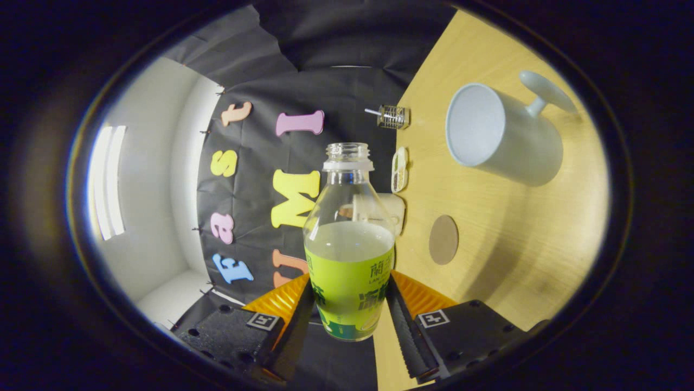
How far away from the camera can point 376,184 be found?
795mm

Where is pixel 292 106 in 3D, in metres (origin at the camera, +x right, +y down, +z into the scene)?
(-0.325, -0.583, 0.787)

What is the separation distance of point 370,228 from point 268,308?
0.276 feet

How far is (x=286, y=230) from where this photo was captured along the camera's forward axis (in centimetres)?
85.9

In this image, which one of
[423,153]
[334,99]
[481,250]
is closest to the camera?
[481,250]

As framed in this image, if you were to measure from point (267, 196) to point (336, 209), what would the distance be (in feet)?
2.855

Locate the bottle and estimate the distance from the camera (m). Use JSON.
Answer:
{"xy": [349, 244], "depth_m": 0.092}

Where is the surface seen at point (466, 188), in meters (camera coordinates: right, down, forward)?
(0.174, -0.019, 0.225)

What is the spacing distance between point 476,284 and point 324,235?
0.209m

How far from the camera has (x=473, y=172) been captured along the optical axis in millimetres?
207

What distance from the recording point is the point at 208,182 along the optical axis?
33.26 inches

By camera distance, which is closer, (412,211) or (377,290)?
(377,290)

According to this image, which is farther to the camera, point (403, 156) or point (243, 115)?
point (243, 115)

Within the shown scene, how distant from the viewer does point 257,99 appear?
30.68 inches

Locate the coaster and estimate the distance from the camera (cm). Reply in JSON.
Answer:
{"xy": [443, 239], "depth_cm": 27.1}

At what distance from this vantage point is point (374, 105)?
2.508 ft

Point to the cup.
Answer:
[501,136]

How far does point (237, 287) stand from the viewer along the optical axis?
0.904 metres

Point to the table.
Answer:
(503, 255)

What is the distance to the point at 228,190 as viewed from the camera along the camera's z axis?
0.849m

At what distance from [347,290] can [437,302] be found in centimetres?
5.8
